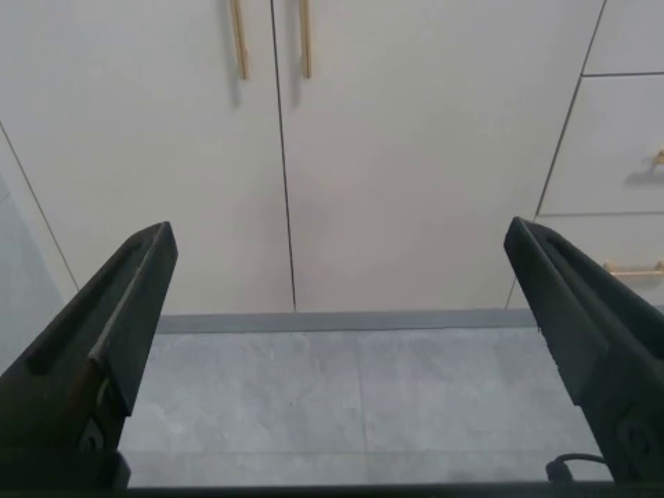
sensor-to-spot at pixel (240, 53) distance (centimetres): 55.5
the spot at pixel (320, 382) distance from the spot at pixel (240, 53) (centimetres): 62.2
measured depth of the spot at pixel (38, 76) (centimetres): 57.3
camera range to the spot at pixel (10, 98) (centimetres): 58.9
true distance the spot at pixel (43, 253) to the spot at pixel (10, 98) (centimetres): 28.3
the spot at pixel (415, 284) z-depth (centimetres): 84.3
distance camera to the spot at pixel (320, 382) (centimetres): 89.5
